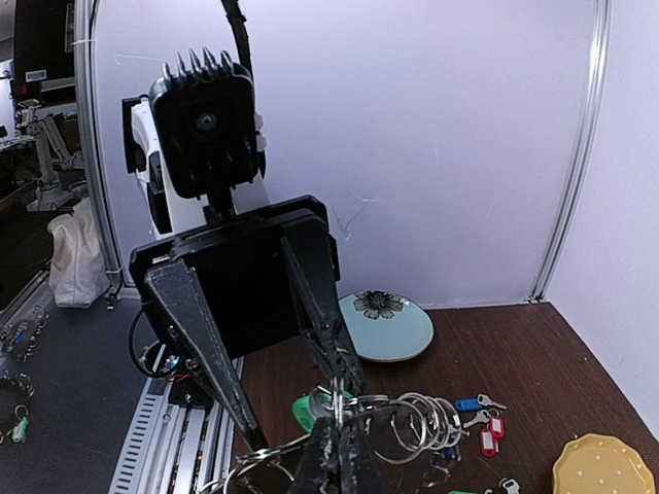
* **light blue flowered plate in view:** Yes
